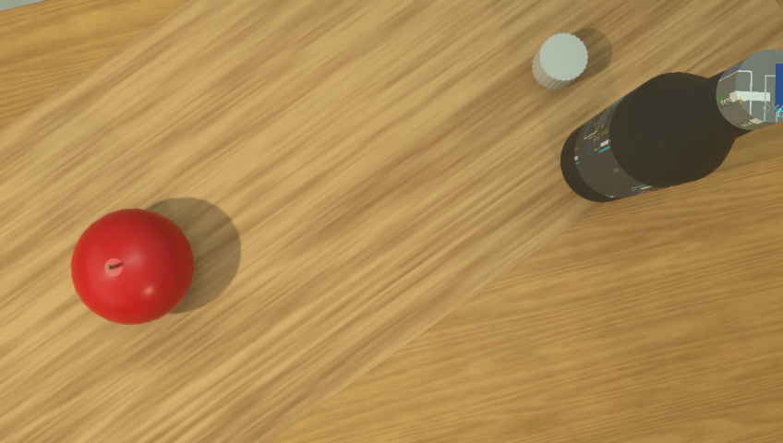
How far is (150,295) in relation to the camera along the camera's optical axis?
0.450m

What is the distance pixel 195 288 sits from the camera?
51.3cm

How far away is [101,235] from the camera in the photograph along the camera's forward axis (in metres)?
0.448

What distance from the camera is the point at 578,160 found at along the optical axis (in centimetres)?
47.1

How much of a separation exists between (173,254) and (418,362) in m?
0.187

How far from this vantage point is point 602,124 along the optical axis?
42.1 cm

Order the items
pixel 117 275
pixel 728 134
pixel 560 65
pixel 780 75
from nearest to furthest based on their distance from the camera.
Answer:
1. pixel 780 75
2. pixel 728 134
3. pixel 117 275
4. pixel 560 65

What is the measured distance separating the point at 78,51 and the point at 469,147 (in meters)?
0.296

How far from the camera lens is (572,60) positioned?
0.495 meters

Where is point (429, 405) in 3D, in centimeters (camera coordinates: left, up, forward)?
(-2.8, -13.2, 51.0)

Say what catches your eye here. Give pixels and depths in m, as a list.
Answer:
- cap [560,61]: 0.495 m

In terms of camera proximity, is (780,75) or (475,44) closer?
(780,75)

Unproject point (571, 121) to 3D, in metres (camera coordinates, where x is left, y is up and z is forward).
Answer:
(-0.131, 0.073, 0.520)

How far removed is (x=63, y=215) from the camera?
515 millimetres

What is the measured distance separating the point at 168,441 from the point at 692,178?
388 millimetres

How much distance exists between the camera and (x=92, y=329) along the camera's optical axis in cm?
51.1

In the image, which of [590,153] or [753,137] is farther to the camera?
[753,137]

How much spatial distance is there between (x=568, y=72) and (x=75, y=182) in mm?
361
